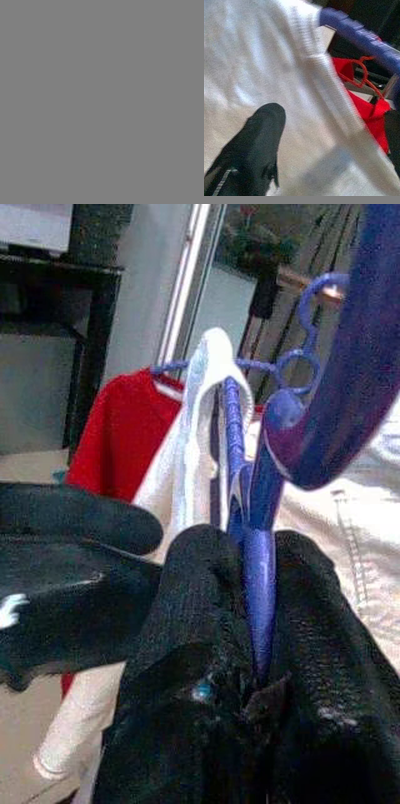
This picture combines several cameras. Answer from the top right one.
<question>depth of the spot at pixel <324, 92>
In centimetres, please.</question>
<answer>Depth: 12.4 centimetres.</answer>
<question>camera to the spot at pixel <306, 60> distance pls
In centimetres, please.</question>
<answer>Its depth is about 12.0 centimetres.</answer>
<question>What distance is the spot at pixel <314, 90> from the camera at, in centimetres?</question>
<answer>About 12.7 centimetres.</answer>
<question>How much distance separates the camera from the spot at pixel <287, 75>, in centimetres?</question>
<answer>It's about 13.1 centimetres away.</answer>
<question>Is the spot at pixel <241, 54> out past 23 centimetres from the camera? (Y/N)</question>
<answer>N</answer>
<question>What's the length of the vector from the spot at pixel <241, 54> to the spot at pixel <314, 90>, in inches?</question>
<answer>Roughly 2.2 inches.</answer>
